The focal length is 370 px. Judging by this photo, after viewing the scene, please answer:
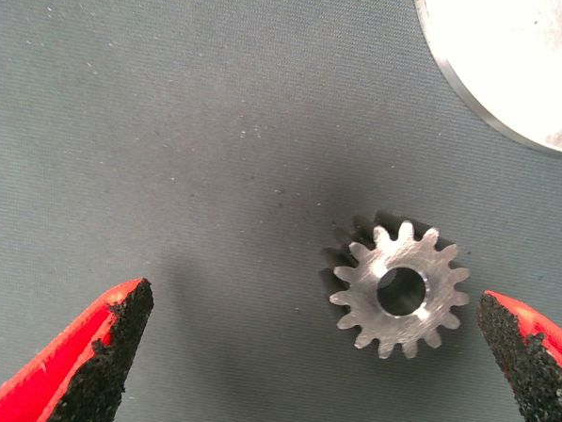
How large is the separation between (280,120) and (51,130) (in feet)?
0.247

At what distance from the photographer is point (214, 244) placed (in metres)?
0.126

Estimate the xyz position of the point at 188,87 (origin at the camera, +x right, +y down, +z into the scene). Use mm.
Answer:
(-30, -41, 120)

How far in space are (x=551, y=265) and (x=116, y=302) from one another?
0.479 ft

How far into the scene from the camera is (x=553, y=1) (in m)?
0.118

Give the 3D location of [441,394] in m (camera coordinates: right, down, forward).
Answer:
(0.061, 0.070, 0.137)

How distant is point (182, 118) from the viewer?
121mm

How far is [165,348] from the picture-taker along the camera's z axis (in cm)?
13.0

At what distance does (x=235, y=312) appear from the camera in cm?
13.0

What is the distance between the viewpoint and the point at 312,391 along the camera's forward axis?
5.31 inches

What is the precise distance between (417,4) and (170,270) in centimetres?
12.2

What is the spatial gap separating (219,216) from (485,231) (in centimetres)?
9.4

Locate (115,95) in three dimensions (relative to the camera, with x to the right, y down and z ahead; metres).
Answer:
(-0.054, -0.038, 0.119)

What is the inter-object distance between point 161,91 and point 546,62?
0.419 ft

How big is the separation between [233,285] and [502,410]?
0.114 m

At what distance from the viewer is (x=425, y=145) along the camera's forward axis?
126 mm

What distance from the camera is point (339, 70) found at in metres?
0.121

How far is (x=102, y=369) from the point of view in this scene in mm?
72
